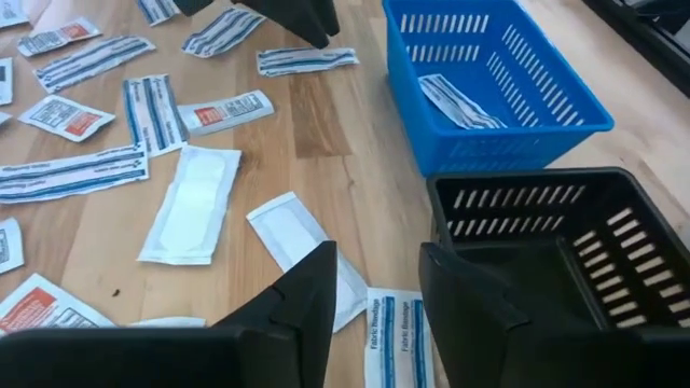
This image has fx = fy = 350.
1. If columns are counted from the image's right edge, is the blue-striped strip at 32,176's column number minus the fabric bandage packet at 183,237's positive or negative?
positive
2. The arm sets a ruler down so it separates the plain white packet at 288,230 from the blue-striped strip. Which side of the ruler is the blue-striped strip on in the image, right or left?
left
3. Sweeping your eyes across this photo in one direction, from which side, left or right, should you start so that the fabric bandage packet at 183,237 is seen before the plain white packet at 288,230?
left
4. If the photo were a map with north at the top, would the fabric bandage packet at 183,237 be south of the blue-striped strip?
yes
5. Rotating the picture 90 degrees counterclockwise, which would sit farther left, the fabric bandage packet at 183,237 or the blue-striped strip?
the blue-striped strip
